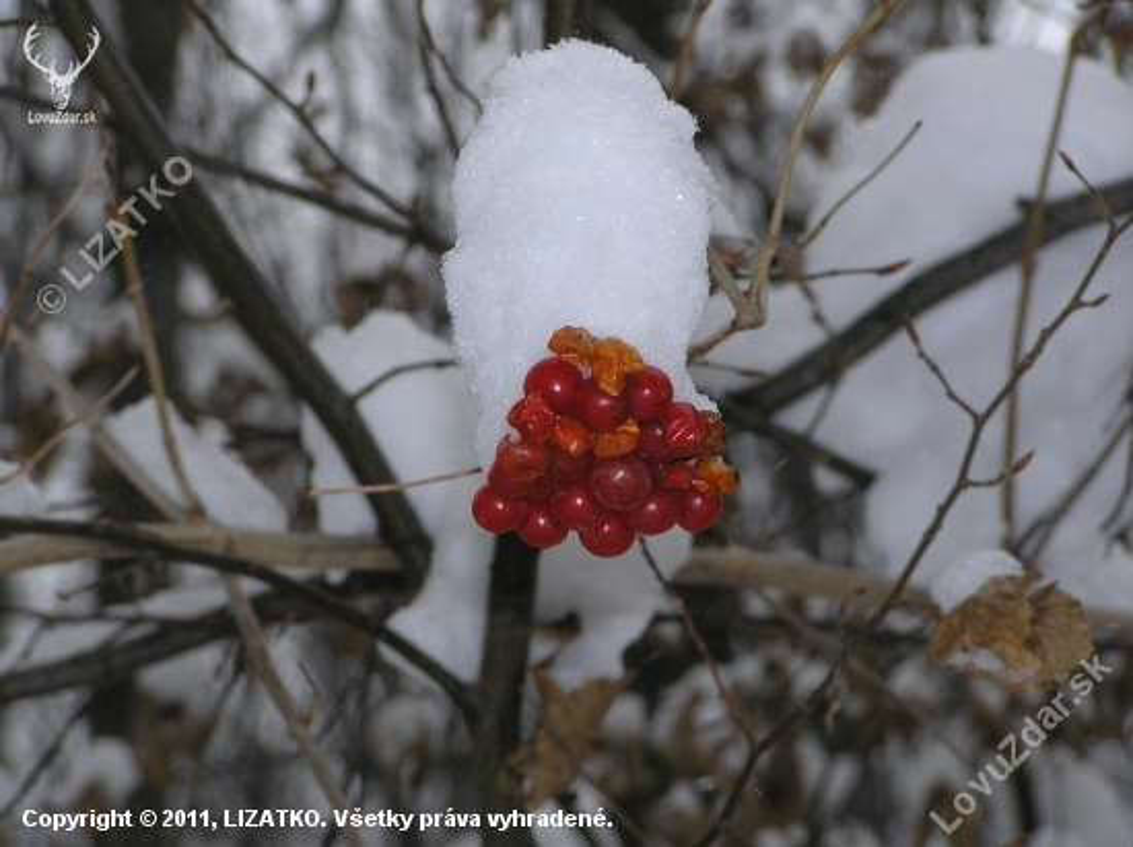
I'm trying to tell which is farther from the camera, the twig at (1026,287) or the berry cluster at (602,452). Tell me briefly.

The twig.

I'm trying to tell which is farther from the camera, the brown leaf at (1014,633) or the snow cap at (575,223). Tell me briefly.

The brown leaf.

Measure how far the snow cap at (575,223) and the twig at (1026,287) are from each other. A rough figure will do. Tell me briefly.

About 6 inches.

